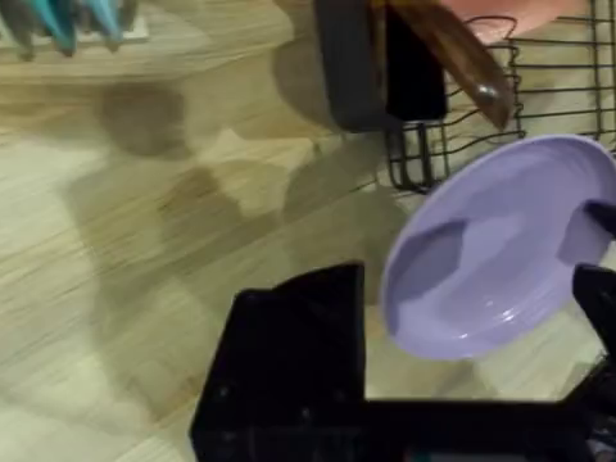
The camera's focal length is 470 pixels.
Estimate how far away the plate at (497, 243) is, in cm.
28.8
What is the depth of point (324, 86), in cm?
41.6
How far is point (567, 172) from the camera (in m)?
0.290
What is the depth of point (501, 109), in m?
0.207
